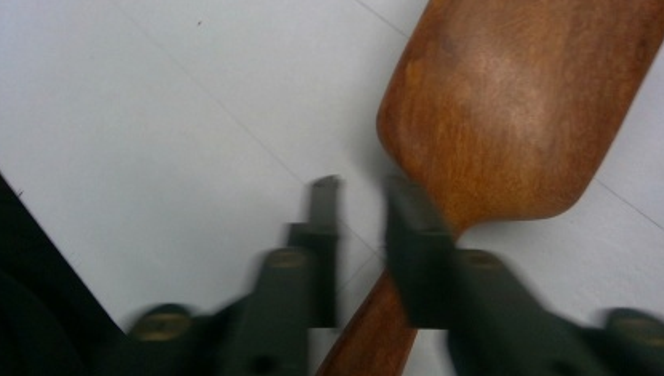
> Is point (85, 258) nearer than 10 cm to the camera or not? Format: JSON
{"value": false}
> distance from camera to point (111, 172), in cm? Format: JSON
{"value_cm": 18.0}
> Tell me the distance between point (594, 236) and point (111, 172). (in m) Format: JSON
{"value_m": 0.234}
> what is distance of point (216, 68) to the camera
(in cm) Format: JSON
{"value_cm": 18.7}
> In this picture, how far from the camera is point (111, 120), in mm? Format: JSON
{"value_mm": 186}
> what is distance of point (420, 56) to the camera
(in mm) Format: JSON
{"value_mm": 135}
